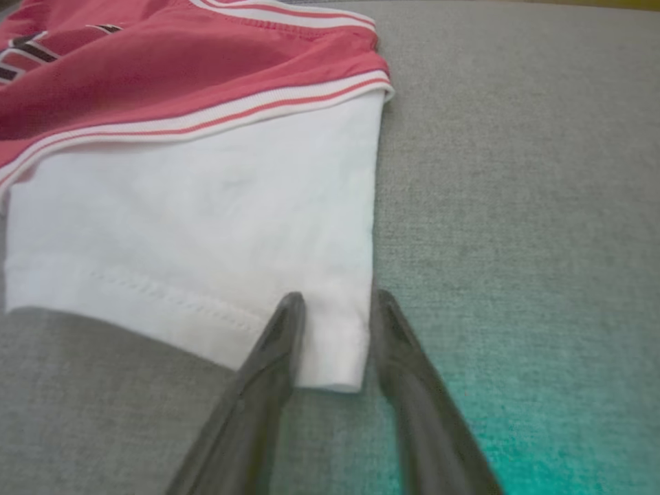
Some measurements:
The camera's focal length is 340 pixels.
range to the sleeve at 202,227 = 11.3cm
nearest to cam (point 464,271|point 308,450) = point 308,450
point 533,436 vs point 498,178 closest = point 533,436
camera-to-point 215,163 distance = 12.9cm
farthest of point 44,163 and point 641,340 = point 44,163
